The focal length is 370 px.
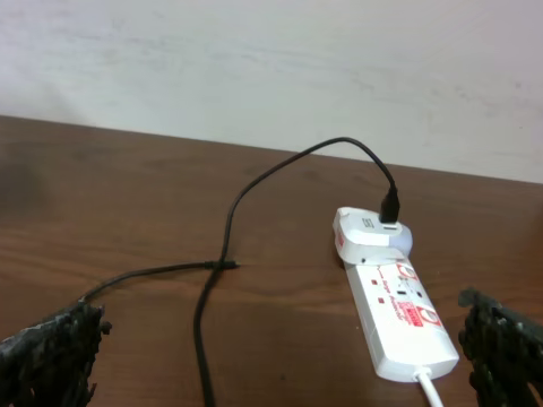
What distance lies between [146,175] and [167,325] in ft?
0.803

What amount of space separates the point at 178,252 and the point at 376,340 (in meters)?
0.198

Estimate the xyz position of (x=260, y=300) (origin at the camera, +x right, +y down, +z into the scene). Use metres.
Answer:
(-0.009, 0.085, 0.322)

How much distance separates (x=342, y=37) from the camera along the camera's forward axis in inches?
20.23

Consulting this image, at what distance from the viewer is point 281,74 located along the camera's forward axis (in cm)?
54.1

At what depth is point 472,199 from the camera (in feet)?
1.761

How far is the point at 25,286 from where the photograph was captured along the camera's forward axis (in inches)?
11.88

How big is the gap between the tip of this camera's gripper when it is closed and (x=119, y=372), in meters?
0.204

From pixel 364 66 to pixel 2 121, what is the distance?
55.4 cm

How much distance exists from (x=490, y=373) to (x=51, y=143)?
0.584 meters

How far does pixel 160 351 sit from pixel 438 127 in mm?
516

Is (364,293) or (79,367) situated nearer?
(79,367)

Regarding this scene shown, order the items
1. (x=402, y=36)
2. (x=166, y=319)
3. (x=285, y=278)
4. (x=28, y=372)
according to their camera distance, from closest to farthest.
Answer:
(x=28, y=372) → (x=166, y=319) → (x=285, y=278) → (x=402, y=36)

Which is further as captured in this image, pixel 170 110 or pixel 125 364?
pixel 170 110

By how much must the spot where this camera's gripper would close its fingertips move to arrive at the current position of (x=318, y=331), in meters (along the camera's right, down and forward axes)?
(0.038, 0.070, 0.204)

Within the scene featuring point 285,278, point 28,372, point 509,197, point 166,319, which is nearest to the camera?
point 28,372

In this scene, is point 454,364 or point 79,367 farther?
point 454,364

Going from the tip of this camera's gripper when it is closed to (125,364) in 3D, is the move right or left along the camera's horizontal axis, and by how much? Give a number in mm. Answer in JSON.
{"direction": "left", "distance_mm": 102}

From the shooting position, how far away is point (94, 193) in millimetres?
429

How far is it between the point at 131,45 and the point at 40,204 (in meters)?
0.264

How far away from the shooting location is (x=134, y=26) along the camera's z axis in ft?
1.678

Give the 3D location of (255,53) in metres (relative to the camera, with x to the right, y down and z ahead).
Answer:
(-0.023, -0.216, 0.527)

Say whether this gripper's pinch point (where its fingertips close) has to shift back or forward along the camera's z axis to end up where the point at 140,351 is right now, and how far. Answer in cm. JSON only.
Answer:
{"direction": "forward", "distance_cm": 17.0}

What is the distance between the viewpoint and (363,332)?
304mm

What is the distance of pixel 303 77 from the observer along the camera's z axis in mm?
543

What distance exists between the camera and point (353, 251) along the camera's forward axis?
33.1 centimetres

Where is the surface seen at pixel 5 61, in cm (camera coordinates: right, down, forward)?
(-39.3, -20.9, 53.7)
